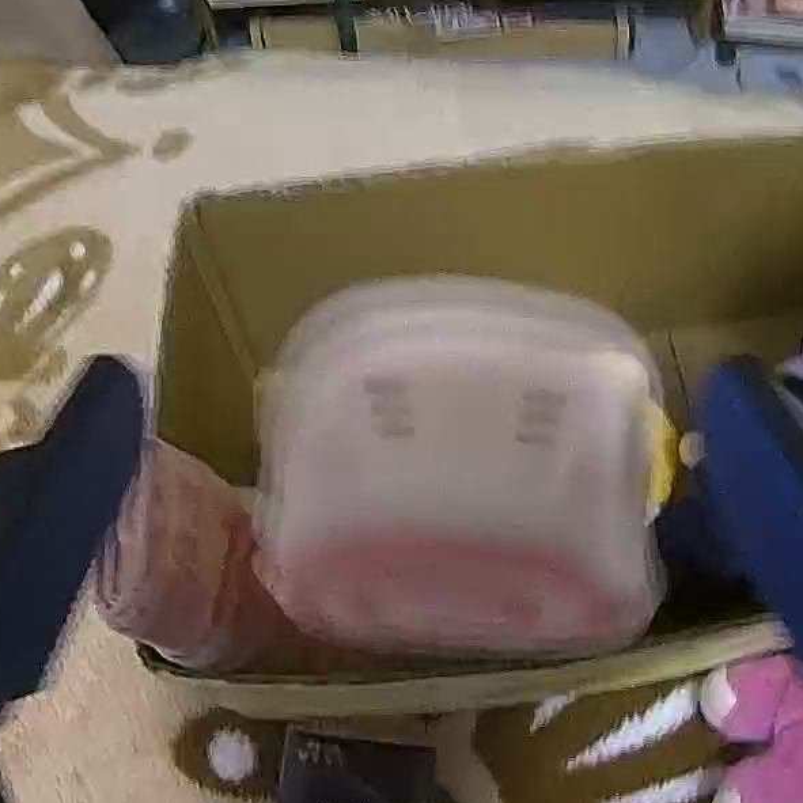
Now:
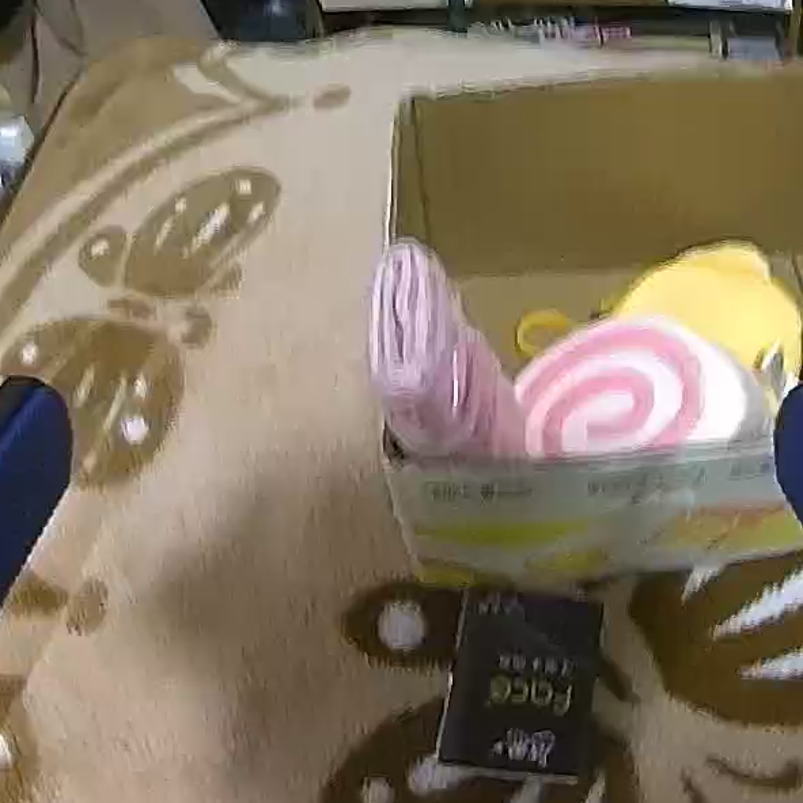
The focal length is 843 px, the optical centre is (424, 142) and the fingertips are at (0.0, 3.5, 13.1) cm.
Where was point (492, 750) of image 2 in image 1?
out of view
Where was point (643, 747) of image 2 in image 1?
out of view
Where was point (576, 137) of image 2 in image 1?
[385, 231]
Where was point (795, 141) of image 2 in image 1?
[659, 222]
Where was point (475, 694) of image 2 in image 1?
out of view
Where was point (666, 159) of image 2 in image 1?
[506, 246]
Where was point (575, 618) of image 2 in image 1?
[403, 765]
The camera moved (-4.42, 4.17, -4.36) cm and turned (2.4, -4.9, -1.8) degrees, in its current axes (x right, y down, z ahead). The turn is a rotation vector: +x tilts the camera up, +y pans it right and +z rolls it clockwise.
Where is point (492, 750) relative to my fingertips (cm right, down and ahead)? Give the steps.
Same point in image 1: out of view, so can't triangulate
Depth by eye ≈ 20.6 cm
Right of the camera ≈ 2.1 cm
Down from the camera ≈ 18.5 cm
From the fingertips = (right, down, depth) - fingertips = (2.1, 18.5, 20.6) - (0.0, 3.5, 13.1) = (2.1, 15.0, 7.5) cm
Would the fingertips close on that exact spot? no
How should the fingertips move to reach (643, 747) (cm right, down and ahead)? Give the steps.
Same point in image 1: out of view, so can't triangulate
Depth by eye ≈ 22.0 cm
Right of the camera ≈ 7.3 cm
Down from the camera ≈ 20.2 cm
From the fingertips = (right, down, depth) - fingertips = (7.3, 20.2, 22.0) - (0.0, 3.5, 13.1) = (7.3, 16.7, 8.9) cm
Would the fingertips close on that exact spot? no
